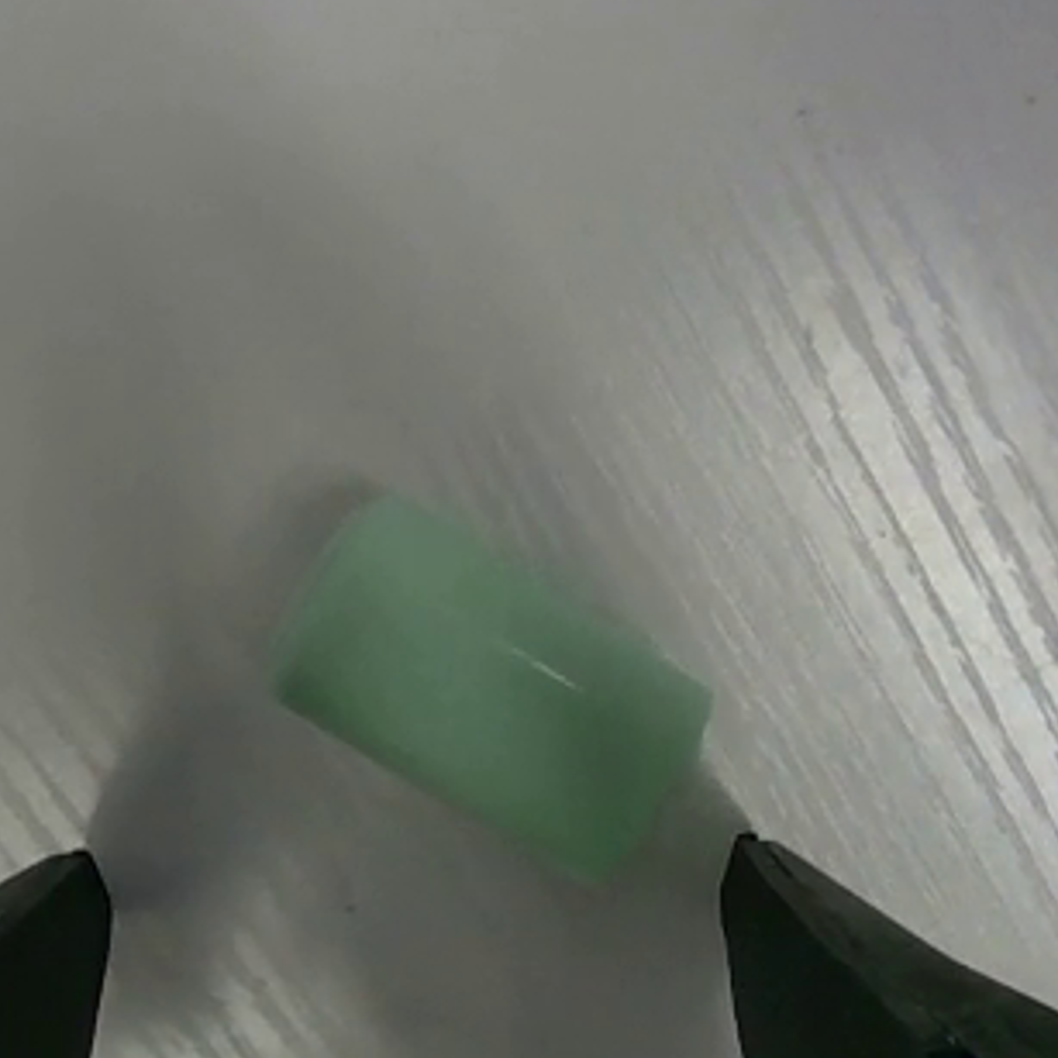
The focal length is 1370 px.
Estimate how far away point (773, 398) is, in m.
0.139
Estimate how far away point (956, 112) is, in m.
0.132
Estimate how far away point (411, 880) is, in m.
0.153
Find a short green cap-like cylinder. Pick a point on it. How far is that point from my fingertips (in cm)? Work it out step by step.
Where the fingertips would meet: pixel (414, 876), depth ≈ 14.9 cm
Short green cap-like cylinder: pixel (529, 708), depth ≈ 13.3 cm
Ahead = object depth - fingertip depth = 13.3 - 14.9 = -1.6 cm
Right of the fingertips ≈ 1.2 cm
Down from the fingertips ≈ -1.8 cm
Straight-line distance = sqrt(ahead^2 + right^2 + down^2) = sqrt((-1.6)^2 + 1.2^2 + (-1.8)^2) = 2.7 cm
